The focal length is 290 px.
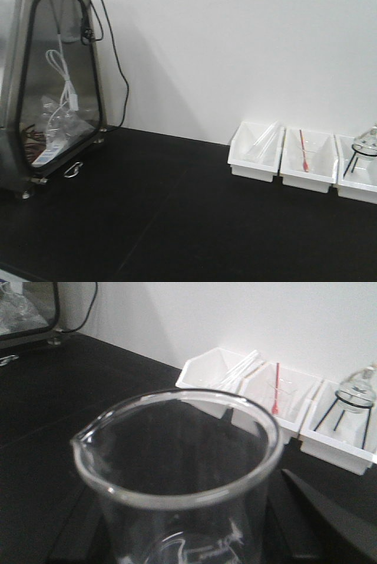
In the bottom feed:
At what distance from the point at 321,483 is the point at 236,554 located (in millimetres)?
553

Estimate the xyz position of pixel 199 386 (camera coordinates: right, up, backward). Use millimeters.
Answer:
(32, 75, -807)

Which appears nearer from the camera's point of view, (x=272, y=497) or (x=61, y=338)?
(x=272, y=497)

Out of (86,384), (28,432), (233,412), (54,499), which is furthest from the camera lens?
(86,384)

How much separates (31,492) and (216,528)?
0.47m

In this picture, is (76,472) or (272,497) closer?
(272,497)

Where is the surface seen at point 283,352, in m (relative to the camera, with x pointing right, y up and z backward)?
(0.265, 0.168, -0.809)

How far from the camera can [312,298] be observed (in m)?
0.72

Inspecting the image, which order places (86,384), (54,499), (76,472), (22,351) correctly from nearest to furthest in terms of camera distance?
1. (54,499)
2. (76,472)
3. (86,384)
4. (22,351)

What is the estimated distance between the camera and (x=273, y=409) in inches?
29.86

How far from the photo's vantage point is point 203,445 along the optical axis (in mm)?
122

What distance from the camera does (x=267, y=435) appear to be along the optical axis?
0.341 feet

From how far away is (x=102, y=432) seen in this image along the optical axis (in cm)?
11.1

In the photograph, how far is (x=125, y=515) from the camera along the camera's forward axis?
8.2 cm

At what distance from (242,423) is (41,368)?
0.88 meters

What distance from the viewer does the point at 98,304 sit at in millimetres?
1081

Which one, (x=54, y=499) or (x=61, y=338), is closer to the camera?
(x=54, y=499)

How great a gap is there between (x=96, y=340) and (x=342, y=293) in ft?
2.77

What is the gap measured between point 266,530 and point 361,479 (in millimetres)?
621

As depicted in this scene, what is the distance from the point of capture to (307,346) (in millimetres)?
771

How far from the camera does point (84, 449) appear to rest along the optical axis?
10.4cm

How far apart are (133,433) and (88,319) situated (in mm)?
1139

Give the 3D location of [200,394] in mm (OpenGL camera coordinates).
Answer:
(5, 8, -127)
